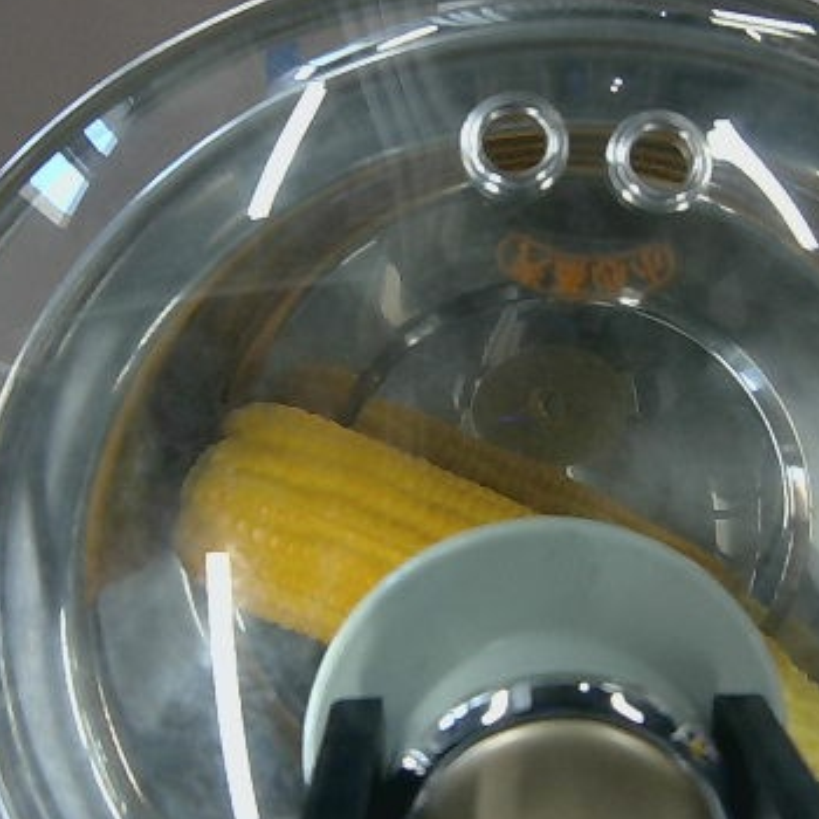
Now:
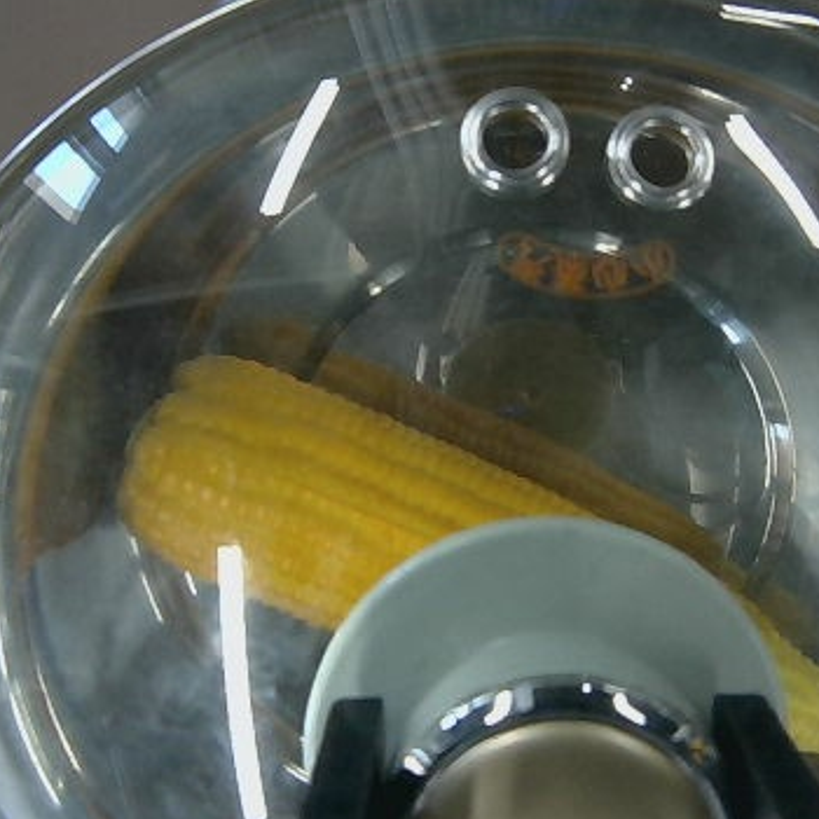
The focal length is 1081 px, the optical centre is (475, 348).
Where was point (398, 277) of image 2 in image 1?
[434, 329]
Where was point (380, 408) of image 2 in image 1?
[417, 453]
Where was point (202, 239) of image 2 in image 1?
[256, 301]
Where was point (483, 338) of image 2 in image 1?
[513, 387]
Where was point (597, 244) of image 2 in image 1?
[621, 301]
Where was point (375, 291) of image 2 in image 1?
[412, 342]
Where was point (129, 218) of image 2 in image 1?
[192, 284]
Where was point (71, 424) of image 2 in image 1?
[135, 471]
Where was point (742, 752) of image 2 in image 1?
on the gripper
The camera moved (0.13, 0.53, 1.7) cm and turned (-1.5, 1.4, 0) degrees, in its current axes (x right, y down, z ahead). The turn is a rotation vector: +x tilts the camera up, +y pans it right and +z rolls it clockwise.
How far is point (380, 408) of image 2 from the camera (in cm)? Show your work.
Match in image 1: (417, 453)
Lens distortion: small
Without the rotation = (417, 453) rotated by (1.5, -1.4, 0) degrees = (391, 425)
Shift in y = 425 - 408 = 17 px
Pixels from centre = 425 - 348 = 77 px
Depth = (focal length × move down - pixels from centre × move ahead) / shift = (1081 × 0.53 - 77 × 1.7) / 17 = (572.93 - 130.9) / 17 = 442.03 / 17 = 26.0 cm
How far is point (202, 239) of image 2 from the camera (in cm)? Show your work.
Match in image 1: (256, 301)
Lens distortion: small
Without the rotation = (256, 301) rotated by (1.5, -1.4, 0) degrees = (228, 272)
Shift in y = 272 - 239 = 33 px
Pixels from centre = 272 - 348 = -76 px
Depth = (focal length × move down - pixels from centre × move ahead) / shift = (1081 × 0.53 - (-76) × 1.7) / 33 = (572.93 - (-129.2)) / 33 = 702.13 / 33 = 21.3 cm
